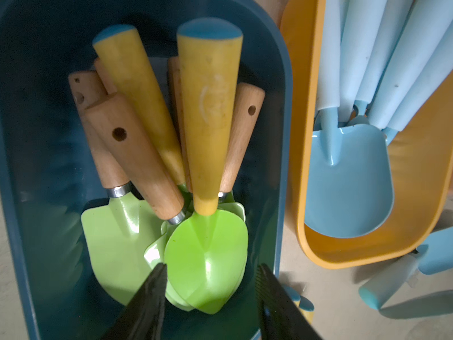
Q: How far do I shift left or right to line up with the dark blue storage box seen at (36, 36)? [m] Just the number. Count left as positive.
A: 0.096
Q: does the yellow tray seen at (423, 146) fall within 0.3 meters of gripper tips
A: yes
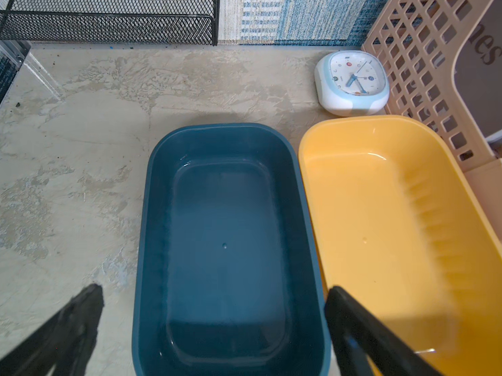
Q: How far do I shift left or right to line up with the yellow box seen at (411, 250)? [m] Just the number. Count left as positive.
A: -0.221
Q: does the dark blue bin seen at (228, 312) fall within 0.3 meters of gripper tips
A: yes
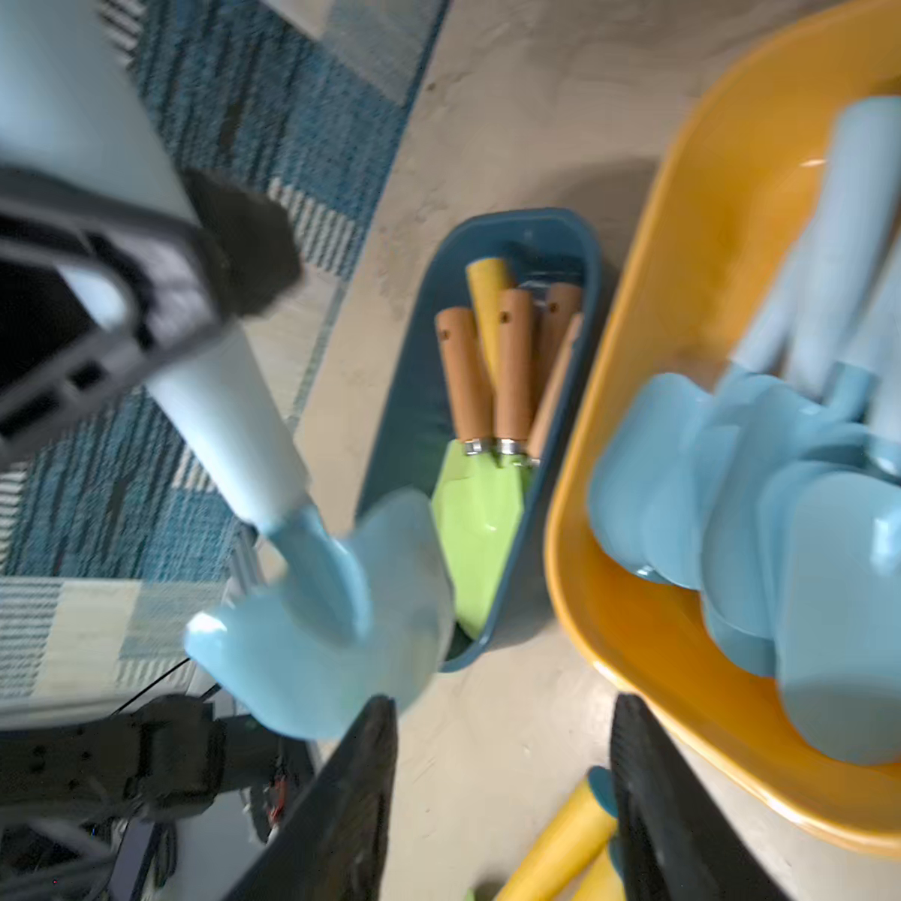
Q: How far do I shift left or right to line up with the blue bin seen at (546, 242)? [m] Just the number. Use signs: + is left.
A: -0.024
